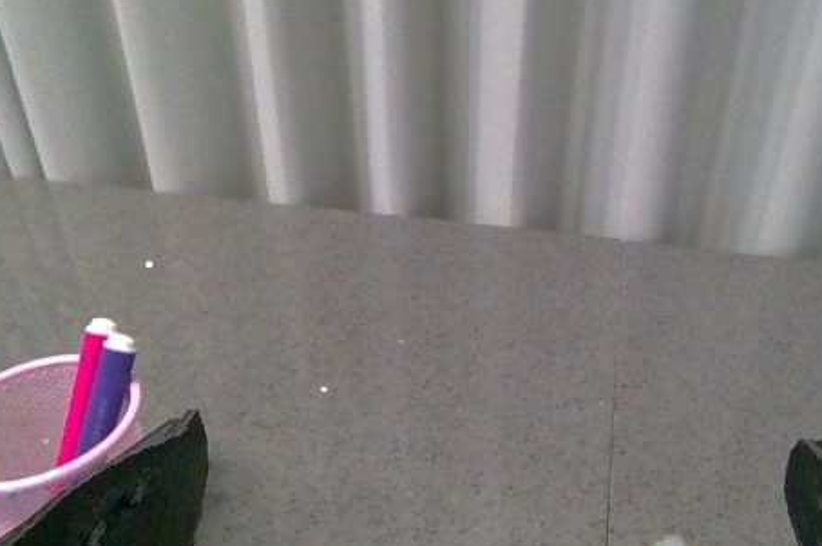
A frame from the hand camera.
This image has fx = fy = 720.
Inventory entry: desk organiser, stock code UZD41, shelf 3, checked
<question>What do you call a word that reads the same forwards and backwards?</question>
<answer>It's called a palindrome.</answer>
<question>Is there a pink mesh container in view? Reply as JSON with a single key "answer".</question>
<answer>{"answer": "yes"}</answer>
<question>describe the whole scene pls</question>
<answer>A speckled grey surface fills most of the view, with pale, curtain-like vertical folds behind it. At the left is a pink mesh cup holding a pink and a purple marker-like stick with white ends. Dark gripper fingers poke in at the lower left and right edges, and a few small white specks are on the surface.</answer>
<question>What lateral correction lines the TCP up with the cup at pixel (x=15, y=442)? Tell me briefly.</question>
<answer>Estimate: 0.215 m to the left.</answer>
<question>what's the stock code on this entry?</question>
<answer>UZD41</answer>
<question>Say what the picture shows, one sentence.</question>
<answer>A gripper's view of a grey speckled surface with a pink mesh cup of two marker-like sticks at the left and pale folds like a curtain behind.</answer>
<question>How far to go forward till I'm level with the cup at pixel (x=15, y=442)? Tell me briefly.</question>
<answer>Roughly 0.187 m.</answer>
